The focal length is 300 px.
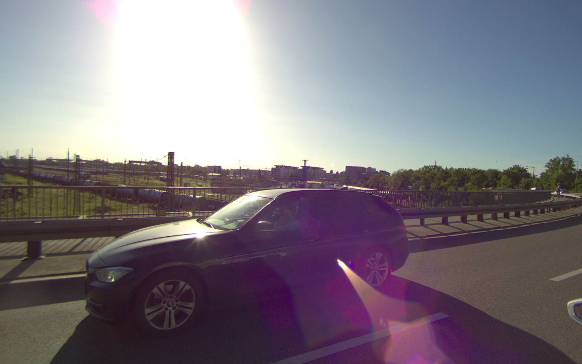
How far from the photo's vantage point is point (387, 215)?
15.2 feet

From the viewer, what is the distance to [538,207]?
17.4m

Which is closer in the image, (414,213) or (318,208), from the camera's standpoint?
(318,208)

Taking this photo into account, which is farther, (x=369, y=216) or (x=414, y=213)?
(x=414, y=213)

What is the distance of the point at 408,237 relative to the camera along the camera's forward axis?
15.5 ft

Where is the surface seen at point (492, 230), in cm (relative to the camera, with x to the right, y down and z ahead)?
(688, 153, 1028)

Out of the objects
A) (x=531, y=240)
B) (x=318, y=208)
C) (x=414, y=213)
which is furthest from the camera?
(x=531, y=240)

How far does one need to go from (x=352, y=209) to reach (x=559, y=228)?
1117 centimetres

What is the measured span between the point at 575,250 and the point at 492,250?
2.16 metres

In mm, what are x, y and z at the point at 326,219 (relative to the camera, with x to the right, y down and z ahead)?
(419, 426, 3759)

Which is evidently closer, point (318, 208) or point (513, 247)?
point (318, 208)

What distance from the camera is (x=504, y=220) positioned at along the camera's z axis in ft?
41.7

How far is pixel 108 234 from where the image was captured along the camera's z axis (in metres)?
6.61

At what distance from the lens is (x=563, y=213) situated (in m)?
17.1

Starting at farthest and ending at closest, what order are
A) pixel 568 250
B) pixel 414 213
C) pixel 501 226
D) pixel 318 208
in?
pixel 501 226
pixel 568 250
pixel 414 213
pixel 318 208

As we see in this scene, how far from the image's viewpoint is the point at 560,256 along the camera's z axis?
21.1ft

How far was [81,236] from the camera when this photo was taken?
636 centimetres

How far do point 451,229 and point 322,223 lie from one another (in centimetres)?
800

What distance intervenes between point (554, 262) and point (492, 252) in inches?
40.9

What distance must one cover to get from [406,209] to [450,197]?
13613 millimetres

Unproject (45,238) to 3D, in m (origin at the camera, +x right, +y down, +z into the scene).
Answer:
(-4.98, 1.05, 6.00)

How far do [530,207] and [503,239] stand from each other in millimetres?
10991

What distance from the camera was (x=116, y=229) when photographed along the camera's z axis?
220 inches
